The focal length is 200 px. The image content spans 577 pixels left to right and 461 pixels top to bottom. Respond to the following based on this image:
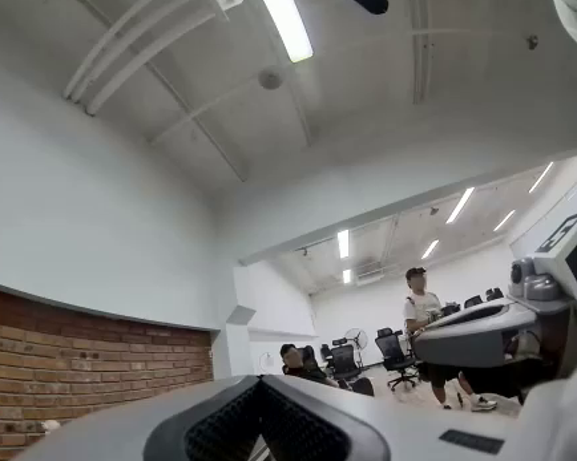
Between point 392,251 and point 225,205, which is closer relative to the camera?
point 225,205

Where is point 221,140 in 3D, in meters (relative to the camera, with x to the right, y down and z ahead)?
(-0.713, -1.032, 2.133)

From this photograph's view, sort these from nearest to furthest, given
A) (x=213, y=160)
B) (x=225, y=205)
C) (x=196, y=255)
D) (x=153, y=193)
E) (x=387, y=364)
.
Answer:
(x=153, y=193) → (x=196, y=255) → (x=213, y=160) → (x=225, y=205) → (x=387, y=364)

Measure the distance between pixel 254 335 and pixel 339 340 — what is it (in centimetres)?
281.8

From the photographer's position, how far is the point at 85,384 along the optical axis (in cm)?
49.1

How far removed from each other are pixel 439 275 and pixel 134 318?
6.983m

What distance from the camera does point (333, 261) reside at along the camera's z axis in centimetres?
509.8

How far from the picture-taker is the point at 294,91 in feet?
6.107

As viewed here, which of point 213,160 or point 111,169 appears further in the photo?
point 213,160

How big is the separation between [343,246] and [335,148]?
2.182 meters

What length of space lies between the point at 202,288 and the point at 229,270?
35.3 cm

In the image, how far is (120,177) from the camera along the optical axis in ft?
3.879

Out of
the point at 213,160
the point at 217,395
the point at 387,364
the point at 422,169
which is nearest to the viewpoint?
the point at 217,395

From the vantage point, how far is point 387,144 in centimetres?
223.8

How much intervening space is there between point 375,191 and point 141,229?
2069 millimetres

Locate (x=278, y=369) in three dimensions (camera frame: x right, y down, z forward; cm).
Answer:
(-8.9, 187.7, 229.0)

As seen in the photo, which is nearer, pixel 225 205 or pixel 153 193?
pixel 153 193

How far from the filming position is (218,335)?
5.272ft

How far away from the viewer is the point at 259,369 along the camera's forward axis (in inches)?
82.99

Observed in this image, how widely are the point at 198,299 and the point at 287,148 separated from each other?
2.055m

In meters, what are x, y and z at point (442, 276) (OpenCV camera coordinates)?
(4.577, 1.159, 5.210)

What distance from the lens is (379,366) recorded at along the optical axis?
4.581m

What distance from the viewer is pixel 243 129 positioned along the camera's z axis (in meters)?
2.168
